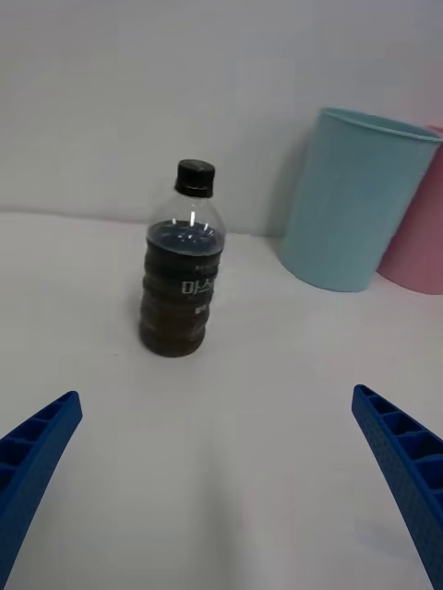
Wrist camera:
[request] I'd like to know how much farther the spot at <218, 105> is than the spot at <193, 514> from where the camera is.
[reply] Roughly 29.4 cm.
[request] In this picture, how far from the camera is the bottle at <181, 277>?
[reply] Roughly 30.5 cm.
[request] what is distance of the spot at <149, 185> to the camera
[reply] Roughly 57.5 cm.
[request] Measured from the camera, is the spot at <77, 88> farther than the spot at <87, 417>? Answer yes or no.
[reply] Yes.
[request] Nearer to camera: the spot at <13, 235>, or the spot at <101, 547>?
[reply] The spot at <101, 547>.
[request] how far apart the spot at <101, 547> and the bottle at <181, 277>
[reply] Roughly 19.1 cm.
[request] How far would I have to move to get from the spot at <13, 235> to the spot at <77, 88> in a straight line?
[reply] Roughly 22.0 cm.
